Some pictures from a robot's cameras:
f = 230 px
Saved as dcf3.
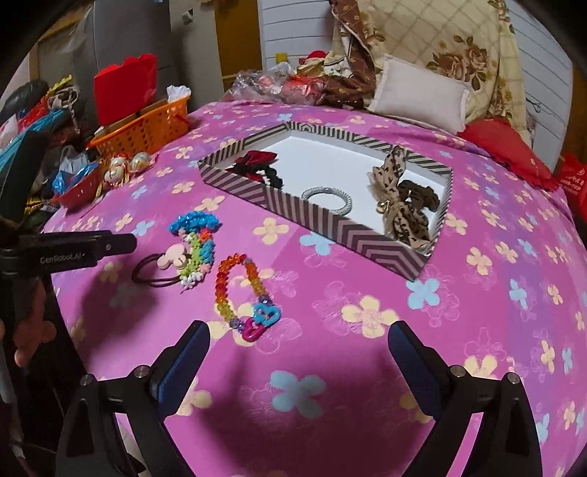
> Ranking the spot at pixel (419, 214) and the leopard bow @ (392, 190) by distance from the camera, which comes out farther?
the leopard bow @ (392, 190)
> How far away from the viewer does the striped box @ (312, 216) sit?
around 219 mm
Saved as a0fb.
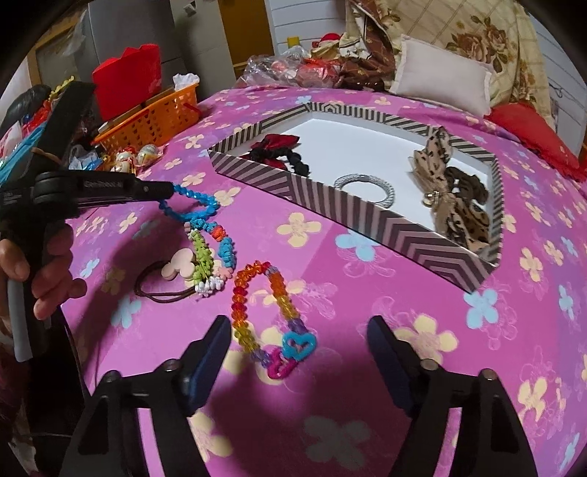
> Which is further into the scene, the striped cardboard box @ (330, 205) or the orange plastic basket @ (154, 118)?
the orange plastic basket
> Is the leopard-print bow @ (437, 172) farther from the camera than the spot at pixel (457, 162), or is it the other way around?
the spot at pixel (457, 162)
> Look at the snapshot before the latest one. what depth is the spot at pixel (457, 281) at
around 185 mm
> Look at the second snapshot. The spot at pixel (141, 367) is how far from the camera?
around 132 mm
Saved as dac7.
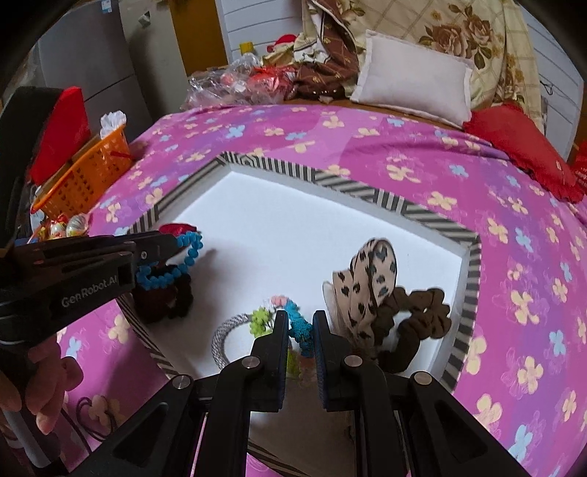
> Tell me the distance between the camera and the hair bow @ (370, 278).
around 132 mm
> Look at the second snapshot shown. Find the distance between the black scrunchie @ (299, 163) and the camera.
around 238 mm
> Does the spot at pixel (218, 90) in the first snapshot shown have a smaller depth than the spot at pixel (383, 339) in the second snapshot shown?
no
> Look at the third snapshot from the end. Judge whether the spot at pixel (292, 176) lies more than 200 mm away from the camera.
yes
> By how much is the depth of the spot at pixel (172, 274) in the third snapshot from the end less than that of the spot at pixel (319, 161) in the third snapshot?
88 mm
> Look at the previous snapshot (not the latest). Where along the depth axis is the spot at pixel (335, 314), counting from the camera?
around 144 mm
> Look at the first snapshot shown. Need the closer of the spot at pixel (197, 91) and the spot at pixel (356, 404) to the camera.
the spot at pixel (356, 404)
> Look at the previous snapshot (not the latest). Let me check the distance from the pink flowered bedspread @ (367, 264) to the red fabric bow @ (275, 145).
around 207 mm
